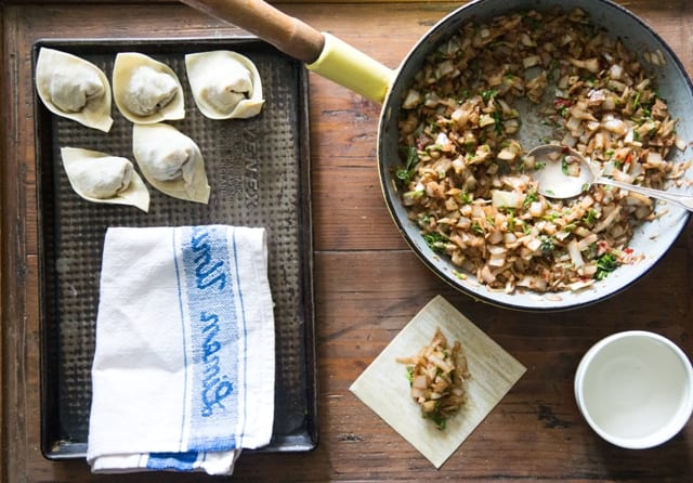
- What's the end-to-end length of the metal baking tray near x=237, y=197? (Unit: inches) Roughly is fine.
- It's about 16 inches long.
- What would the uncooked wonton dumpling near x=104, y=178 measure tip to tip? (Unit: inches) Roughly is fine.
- Somewhere around 3 inches.
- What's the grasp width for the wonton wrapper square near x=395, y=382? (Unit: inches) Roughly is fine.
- roughly 4 inches
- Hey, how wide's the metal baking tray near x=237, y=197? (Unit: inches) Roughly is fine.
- Maybe 10 inches.
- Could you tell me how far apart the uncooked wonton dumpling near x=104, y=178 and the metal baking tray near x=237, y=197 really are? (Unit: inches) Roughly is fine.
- Roughly 5 inches in a straight line.
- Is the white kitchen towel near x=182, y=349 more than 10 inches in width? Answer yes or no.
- No.
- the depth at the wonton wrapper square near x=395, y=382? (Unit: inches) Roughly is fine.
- The camera is 39 inches from the wonton wrapper square near x=395, y=382.
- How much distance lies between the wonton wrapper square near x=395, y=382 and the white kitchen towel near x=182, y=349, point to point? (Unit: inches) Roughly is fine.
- About 8 inches apart.
